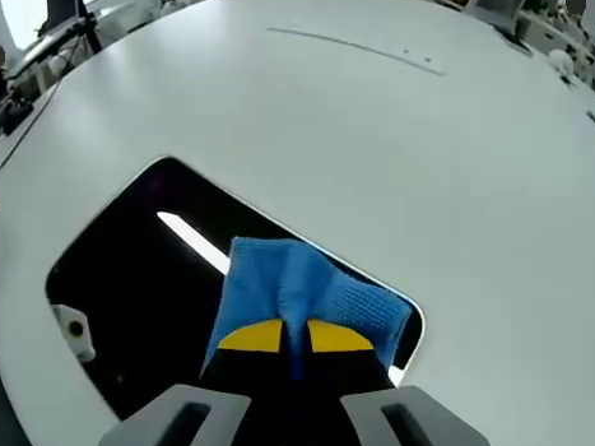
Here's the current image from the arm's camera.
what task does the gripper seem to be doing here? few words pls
Wiping a dark, glossy surface

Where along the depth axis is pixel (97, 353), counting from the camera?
0.118 metres

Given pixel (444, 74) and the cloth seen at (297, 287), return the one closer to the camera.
the cloth seen at (297, 287)

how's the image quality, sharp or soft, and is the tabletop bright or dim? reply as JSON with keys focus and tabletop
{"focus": "soft", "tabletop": "bright"}

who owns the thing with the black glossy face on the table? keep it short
Can't tell from the photo

